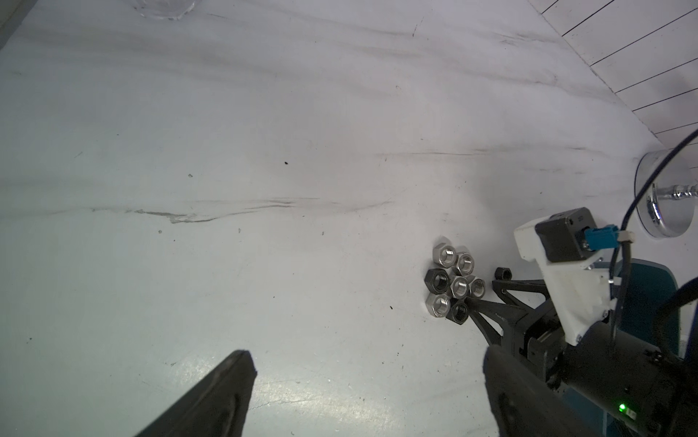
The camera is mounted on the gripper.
Point (300, 48) is how far from the camera? Reply in plain English.
The depth is 23.4 cm.

Point (566, 103) or point (305, 130): which one is nearer the camera? Reply in plain English.
Point (305, 130) is closer.

depth of point (240, 290)
Reply in plain English.
Approximately 20.7 cm.

How far does the camera sit from point (70, 271)? Reply in plain English.
17.1 cm from the camera.

